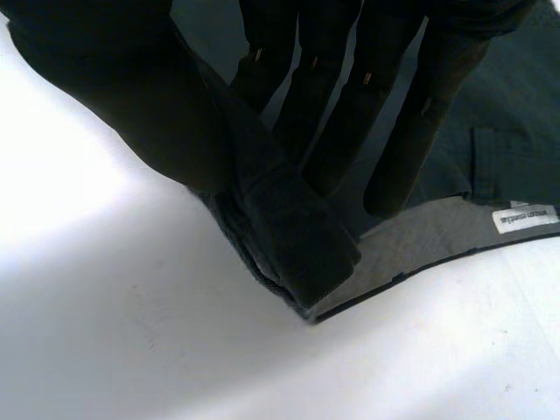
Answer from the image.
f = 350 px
How far is the surface at (333,339) from where the picture was taken, in cm? Format: JSON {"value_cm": 18.5}
Is the surface at (428,374) less than 40 cm away from where the picture was taken? Format: JSON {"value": true}
Depth of the surface at (489,159) from the viewer, in cm? Format: JSON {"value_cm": 26.4}
Along the viewing direction, how far away is the white label @ (523,218), in cm? Format: JSON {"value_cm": 26.5}
Give me the depth of the surface at (424,287). [cm] Format: JSON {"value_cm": 21.5}
Now find how far the white label @ (523,218) is from the surface at (301,348). [cm] Format: JSON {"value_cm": 20.9}
